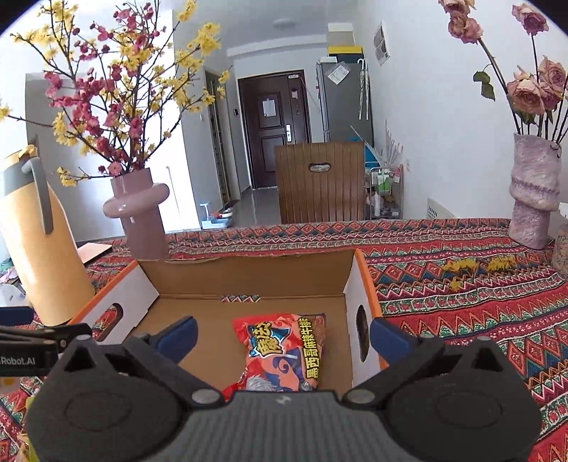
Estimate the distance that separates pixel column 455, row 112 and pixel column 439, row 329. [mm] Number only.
1088
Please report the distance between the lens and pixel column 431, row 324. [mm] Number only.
271
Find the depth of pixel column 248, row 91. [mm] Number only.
3934
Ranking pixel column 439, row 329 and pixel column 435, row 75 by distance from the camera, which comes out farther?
pixel column 435, row 75
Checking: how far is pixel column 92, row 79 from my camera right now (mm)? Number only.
293
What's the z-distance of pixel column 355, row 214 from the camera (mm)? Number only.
1092
